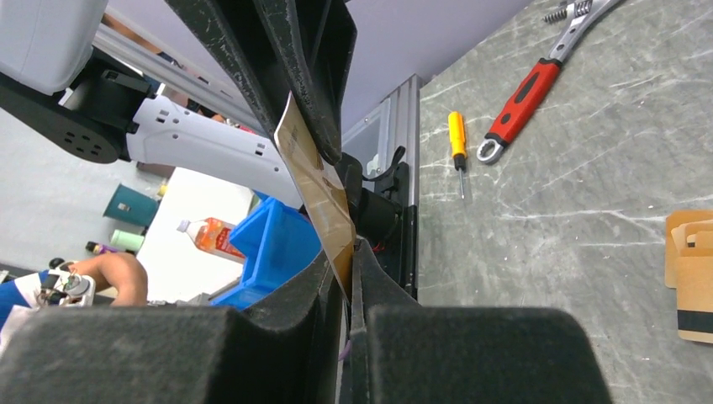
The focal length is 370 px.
A person stands across from the camera looking straight at it. To that person, is the black-and-yellow screwdriver at pixel (456, 130) on the left or right side of the orange-gold credit card at pixel (328, 215)?
=> Left
If you swept your eyes up from the bottom edge of the picture, which of the black-and-yellow screwdriver at pixel (456, 130) or the orange-gold credit card at pixel (328, 215) would you come to first?
=> The orange-gold credit card
After releasing the orange-gold credit card at pixel (328, 215), which way in the camera image should the wrist move to get to the black-and-yellow screwdriver at pixel (456, 130), right or left?
=> Right
Suppose a radar at the camera lens pinged once. Would the echo off the black-and-yellow screwdriver at pixel (456, 130) arrive after the echo off the orange-gold credit card at pixel (328, 215)?
=> Yes
